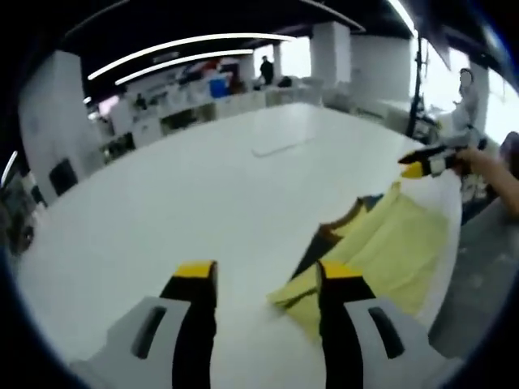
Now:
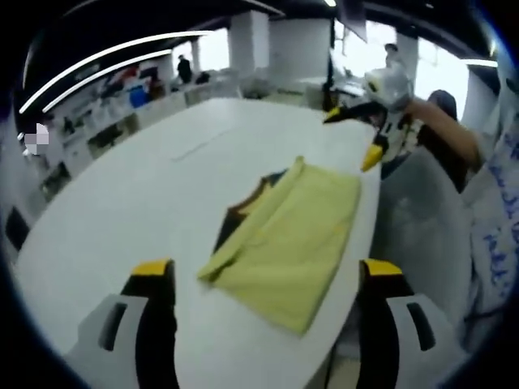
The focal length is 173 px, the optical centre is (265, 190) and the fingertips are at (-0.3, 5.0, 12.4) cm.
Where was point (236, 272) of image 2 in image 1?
[314, 304]
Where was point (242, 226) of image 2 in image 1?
[334, 250]
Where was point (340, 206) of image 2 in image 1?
[428, 246]
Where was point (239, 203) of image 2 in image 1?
[333, 222]
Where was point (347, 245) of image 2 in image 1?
[427, 291]
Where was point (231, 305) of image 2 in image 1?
[299, 339]
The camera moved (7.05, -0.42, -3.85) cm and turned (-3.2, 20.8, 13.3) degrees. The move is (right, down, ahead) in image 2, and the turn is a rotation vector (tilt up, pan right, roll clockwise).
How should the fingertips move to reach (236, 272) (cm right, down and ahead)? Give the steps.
Match in image 1: (314, 304)
Lens distortion: too large to triangulate
Depth by eye ~ 23.9 cm
Right of the camera ~ -4.4 cm
Down from the camera ~ 12.5 cm
From the fingertips = (right, down, depth) - fingertips = (-4.4, 12.5, 23.9) - (-0.3, 5.0, 12.4) = (-4.1, 7.5, 11.5) cm
Is that point where the fingertips would close? no
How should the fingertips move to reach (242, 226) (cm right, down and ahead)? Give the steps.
Match in image 1: (334, 250)
Lens distortion: too large to triangulate
Depth by eye ~ 30.6 cm
Right of the camera = (x - centre x) * depth / focal length = (242 - 265) * 30.6 / 173 = -4.1 cm
Down from the camera = (y - centre y) * depth / focal length = (226 - 190) * 30.6 / 173 = 6.4 cm
From the fingertips = (right, down, depth) - fingertips = (-4.1, 6.4, 30.6) - (-0.3, 5.0, 12.4) = (-3.8, 1.4, 18.2) cm
Is that point where the fingertips would close? no
